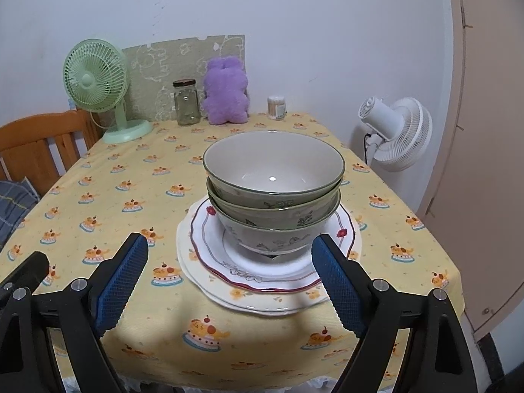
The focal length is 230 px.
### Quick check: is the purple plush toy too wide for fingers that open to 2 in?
yes

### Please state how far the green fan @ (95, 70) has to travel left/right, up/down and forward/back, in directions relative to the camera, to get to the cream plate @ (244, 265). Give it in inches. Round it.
right by 14 / down by 14 / back by 10

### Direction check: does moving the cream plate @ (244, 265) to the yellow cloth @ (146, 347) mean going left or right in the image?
left

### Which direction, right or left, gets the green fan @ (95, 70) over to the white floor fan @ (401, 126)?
right

